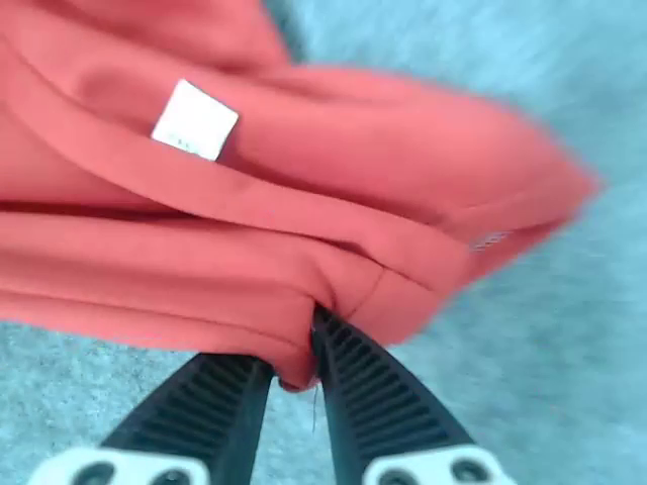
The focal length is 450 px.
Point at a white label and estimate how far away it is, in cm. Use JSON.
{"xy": [194, 119], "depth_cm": 12.3}
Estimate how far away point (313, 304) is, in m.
0.13
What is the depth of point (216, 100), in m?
0.12
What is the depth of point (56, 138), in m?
0.12
